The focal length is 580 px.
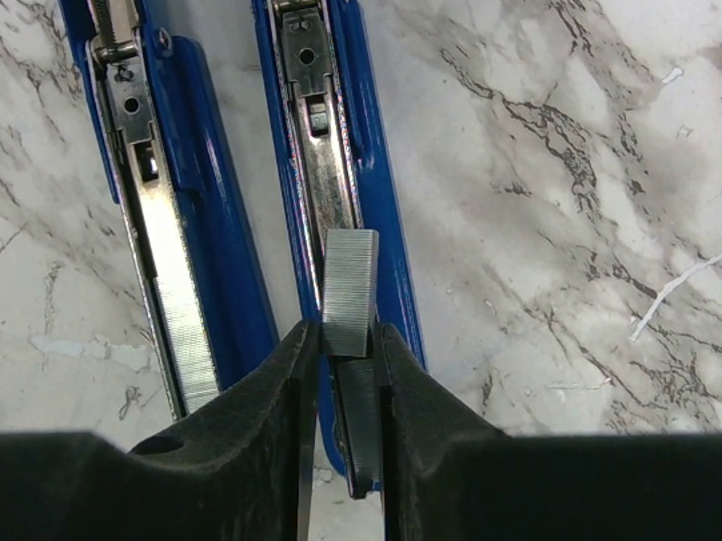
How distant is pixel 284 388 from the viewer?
97 millimetres

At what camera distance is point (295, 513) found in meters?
0.098

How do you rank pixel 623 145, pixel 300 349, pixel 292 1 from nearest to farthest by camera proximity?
pixel 300 349
pixel 292 1
pixel 623 145

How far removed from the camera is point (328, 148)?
6.03 inches

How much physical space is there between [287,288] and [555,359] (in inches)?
3.47

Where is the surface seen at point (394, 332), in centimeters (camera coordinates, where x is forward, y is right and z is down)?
(13.3, 0.8, 1.4)

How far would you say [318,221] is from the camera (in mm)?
156

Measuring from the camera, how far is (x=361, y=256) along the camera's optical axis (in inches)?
5.99

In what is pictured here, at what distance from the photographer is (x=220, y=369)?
0.528 ft

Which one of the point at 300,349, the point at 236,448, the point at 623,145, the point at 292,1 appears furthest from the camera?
the point at 623,145

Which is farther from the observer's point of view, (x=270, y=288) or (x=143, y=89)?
(x=270, y=288)

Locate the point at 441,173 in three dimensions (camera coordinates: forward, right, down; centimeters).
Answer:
(17.8, 2.5, -3.0)

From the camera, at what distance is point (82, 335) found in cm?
19.3

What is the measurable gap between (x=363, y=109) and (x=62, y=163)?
0.326 feet

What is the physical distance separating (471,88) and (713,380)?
119 mm

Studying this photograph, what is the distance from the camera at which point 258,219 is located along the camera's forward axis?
184mm

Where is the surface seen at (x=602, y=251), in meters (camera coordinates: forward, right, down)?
(0.178, 0.075, -0.006)

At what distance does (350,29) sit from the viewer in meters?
0.165

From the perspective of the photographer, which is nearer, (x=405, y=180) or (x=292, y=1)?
(x=292, y=1)

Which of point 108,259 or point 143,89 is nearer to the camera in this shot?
point 143,89

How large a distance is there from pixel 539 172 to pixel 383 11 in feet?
0.224

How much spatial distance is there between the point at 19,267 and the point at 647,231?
0.664 ft

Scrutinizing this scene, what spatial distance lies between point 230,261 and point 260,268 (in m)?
0.013
